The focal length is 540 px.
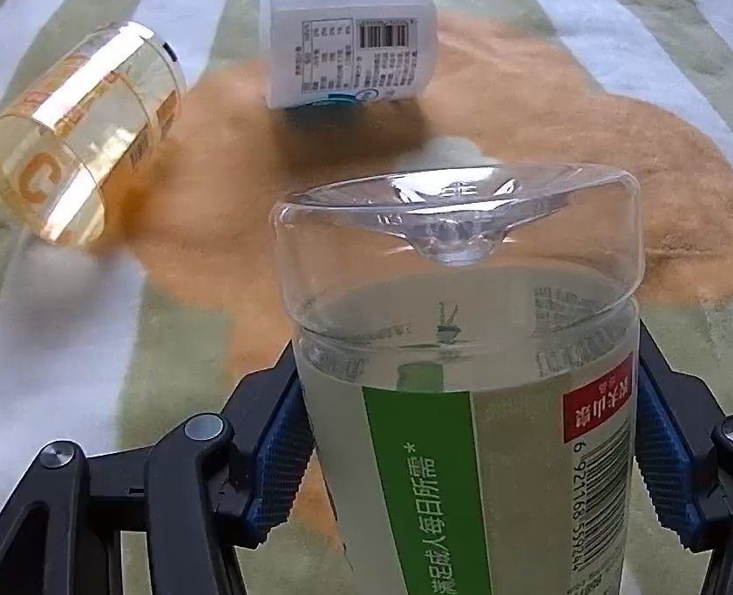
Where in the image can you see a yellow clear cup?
(84, 131)

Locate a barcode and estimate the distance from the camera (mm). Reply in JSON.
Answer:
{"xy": [387, 34], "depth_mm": 206}

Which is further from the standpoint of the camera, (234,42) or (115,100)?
(234,42)

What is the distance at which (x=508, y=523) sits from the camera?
7.9 centimetres

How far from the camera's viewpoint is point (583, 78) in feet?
0.82

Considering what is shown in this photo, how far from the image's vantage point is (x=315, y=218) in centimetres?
8.0

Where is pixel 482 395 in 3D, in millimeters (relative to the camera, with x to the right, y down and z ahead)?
(15, 14, 72)

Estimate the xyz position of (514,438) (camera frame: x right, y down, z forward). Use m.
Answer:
(0.020, 0.021, 0.074)

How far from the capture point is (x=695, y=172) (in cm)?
20.8

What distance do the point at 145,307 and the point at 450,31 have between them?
0.23m

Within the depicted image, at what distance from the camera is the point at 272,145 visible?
22.7cm

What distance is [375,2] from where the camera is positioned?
0.661 ft

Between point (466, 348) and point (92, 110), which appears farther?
point (92, 110)

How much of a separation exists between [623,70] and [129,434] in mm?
294

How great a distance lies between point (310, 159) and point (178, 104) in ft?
0.21

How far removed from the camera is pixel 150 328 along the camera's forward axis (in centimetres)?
17.2

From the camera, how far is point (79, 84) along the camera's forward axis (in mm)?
172

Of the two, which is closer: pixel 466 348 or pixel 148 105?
pixel 466 348

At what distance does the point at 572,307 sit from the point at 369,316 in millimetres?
28
